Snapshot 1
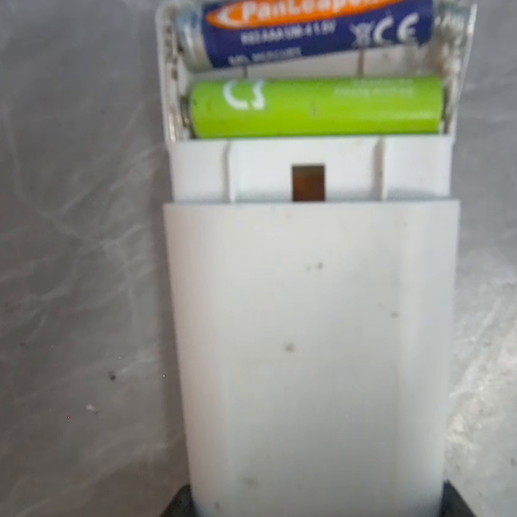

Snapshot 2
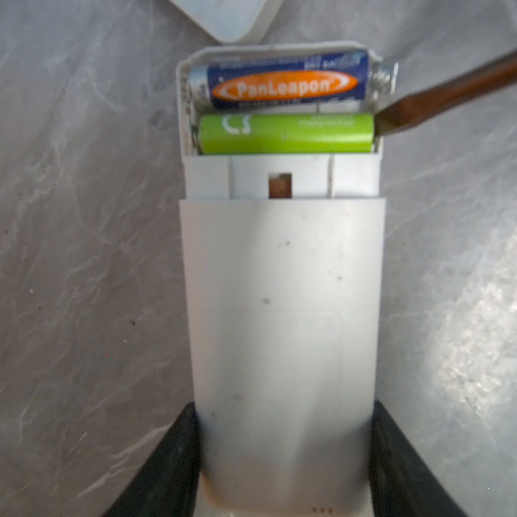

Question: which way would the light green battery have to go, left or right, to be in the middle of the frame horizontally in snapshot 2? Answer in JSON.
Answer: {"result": "left"}

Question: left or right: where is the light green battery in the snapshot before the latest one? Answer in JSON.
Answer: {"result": "right"}

